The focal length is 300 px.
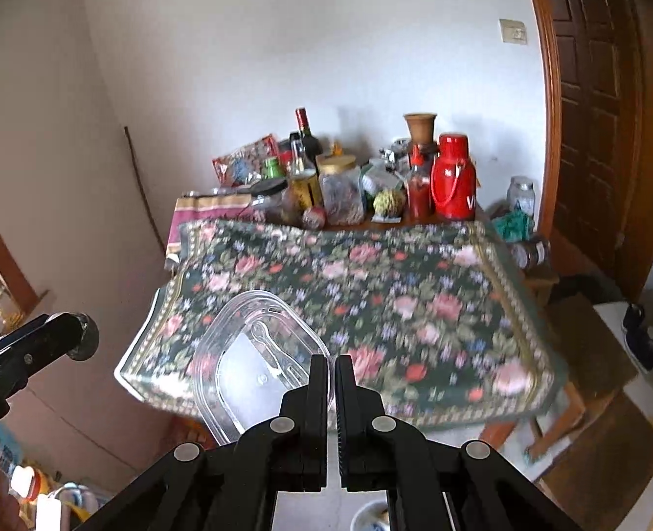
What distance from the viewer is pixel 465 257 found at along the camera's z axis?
1.763 ft

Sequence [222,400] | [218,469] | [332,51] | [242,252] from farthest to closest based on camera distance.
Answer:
1. [332,51]
2. [242,252]
3. [222,400]
4. [218,469]

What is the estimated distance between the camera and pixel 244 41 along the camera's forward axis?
742mm

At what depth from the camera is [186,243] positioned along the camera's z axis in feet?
2.37

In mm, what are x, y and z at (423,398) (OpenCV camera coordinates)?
(122, 163, 337)

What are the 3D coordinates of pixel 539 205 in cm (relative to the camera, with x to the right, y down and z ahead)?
(79.4, -24.0, 90.9)

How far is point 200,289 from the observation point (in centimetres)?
63.6

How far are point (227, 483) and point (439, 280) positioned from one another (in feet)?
1.65

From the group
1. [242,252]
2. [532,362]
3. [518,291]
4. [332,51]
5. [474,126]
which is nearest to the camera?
[532,362]

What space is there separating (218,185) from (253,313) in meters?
1.03

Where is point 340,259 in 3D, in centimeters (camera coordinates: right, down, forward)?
(2.8, -1.3, 61.7)

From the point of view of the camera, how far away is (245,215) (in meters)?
0.78

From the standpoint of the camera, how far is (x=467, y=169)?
56.6 cm

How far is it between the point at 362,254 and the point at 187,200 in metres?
0.54

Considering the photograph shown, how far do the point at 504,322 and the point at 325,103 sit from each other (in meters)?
0.80

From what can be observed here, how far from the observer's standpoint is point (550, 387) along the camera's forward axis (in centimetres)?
29.8

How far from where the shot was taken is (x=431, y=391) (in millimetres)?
336

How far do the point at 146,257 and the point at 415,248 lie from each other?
1.05 m

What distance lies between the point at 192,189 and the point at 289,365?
44.00 inches

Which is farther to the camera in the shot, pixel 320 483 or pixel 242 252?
pixel 242 252

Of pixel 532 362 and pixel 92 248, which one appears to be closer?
pixel 532 362

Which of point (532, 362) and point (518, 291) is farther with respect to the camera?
point (518, 291)

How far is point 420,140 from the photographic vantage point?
66.2 cm
